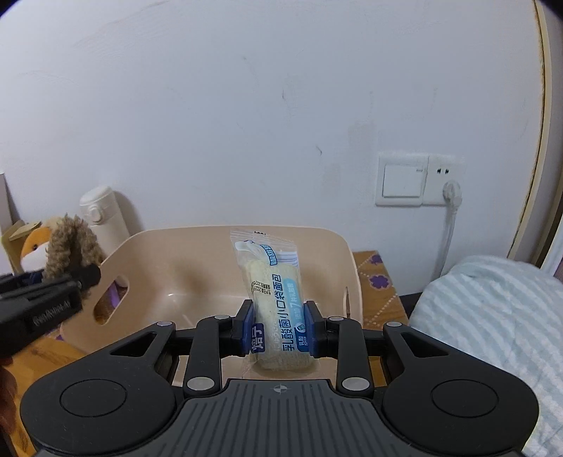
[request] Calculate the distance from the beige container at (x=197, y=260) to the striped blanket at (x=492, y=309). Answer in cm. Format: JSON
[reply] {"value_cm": 43.0}
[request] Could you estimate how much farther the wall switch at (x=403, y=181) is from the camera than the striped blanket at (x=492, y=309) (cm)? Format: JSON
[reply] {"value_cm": 10.2}
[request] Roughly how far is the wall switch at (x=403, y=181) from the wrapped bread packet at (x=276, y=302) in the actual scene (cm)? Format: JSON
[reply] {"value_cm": 34.4}
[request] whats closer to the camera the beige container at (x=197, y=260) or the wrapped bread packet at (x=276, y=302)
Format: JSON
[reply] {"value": "wrapped bread packet"}
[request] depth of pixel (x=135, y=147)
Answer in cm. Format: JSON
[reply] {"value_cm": 34.7}
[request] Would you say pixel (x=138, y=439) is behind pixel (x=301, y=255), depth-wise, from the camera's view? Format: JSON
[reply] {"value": false}
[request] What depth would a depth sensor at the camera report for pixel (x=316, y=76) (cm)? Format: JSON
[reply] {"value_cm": 29.7}
